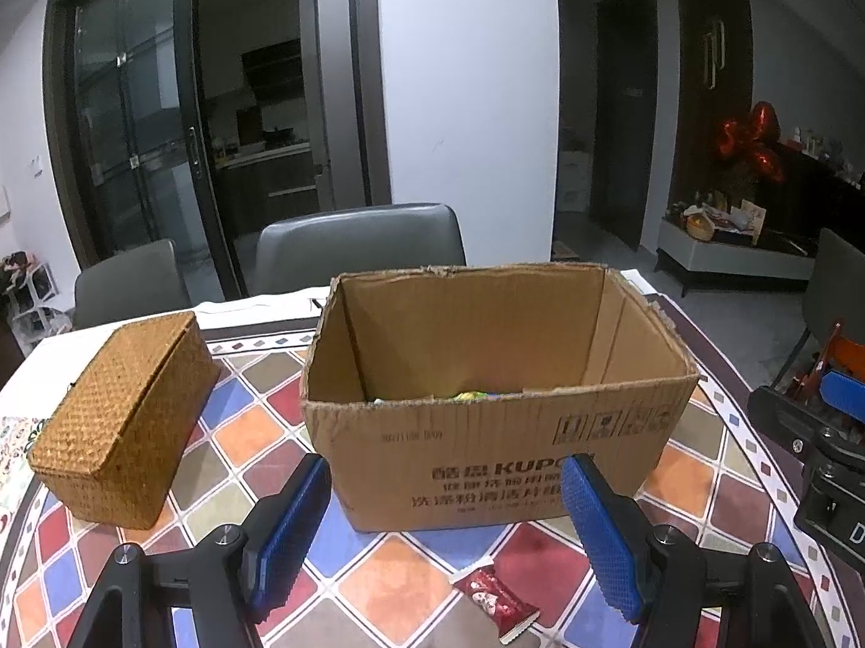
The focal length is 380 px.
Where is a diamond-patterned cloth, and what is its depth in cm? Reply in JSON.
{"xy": [251, 427], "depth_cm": 37.1}
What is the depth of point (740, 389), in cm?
37.4
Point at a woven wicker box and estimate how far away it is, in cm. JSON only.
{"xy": [123, 422], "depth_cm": 24.7}
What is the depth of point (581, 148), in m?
2.972
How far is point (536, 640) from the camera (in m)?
0.204
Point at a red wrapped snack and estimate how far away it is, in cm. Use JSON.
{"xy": [497, 603], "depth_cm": 21.5}
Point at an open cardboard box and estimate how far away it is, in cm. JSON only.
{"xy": [494, 433], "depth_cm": 20.0}
